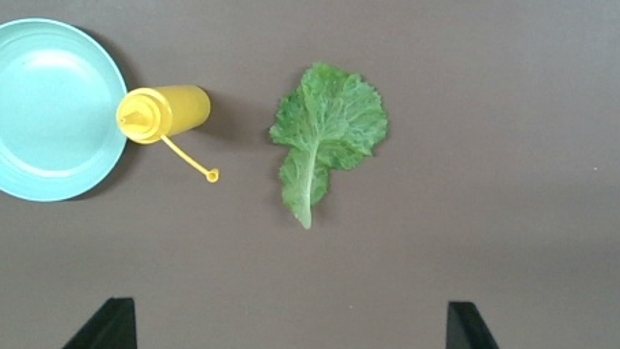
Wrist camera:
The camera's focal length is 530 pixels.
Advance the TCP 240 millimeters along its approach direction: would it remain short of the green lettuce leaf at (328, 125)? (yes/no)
Yes
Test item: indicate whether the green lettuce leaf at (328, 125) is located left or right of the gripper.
Right
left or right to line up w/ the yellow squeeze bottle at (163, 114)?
Left
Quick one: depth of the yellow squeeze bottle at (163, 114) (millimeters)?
448 millimeters
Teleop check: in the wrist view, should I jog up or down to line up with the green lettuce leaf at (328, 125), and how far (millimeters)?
7 millimeters up
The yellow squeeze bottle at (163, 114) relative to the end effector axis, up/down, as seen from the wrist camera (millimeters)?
31 millimeters up
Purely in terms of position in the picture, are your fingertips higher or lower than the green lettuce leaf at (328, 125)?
Lower
